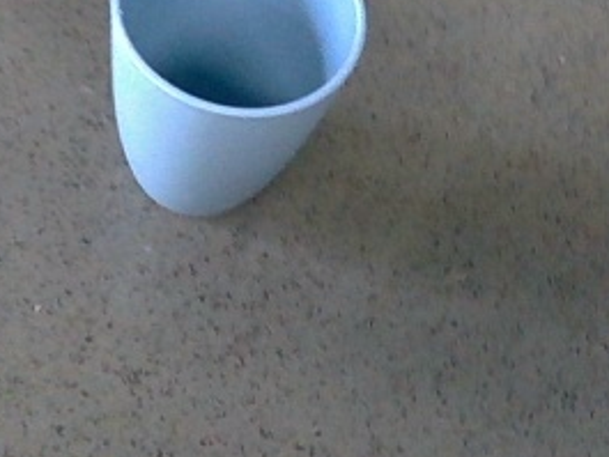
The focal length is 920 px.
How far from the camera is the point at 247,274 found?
1.139 feet

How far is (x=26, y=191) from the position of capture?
341 millimetres

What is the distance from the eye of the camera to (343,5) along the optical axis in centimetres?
28.5

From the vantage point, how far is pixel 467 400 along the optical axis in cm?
34.6

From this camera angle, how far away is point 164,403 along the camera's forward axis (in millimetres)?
320

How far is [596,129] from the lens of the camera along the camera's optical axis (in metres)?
0.41

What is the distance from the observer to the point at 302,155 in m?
0.37

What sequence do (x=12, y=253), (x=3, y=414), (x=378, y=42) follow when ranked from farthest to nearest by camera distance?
(x=378, y=42)
(x=12, y=253)
(x=3, y=414)

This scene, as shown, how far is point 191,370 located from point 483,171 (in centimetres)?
14.8

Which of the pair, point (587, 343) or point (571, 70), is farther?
point (571, 70)

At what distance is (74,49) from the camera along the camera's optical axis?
1.220 feet

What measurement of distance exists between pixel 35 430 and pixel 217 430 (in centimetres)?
6.1

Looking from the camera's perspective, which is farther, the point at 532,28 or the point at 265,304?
the point at 532,28

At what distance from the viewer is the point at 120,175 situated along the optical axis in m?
0.35

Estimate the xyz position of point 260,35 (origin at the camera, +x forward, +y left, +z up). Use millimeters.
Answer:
(331, 16, 70)

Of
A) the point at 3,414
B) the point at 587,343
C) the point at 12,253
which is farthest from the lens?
the point at 587,343

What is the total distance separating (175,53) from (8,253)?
97 mm

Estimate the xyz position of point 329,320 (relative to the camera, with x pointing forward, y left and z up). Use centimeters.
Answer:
(34.7, -0.8, -3.3)

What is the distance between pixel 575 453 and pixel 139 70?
206 millimetres

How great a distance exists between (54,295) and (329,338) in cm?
10.1

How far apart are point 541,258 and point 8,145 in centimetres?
21.2

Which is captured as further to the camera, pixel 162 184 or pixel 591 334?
pixel 591 334

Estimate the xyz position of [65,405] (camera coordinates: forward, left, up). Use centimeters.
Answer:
(31.2, 8.2, -6.0)
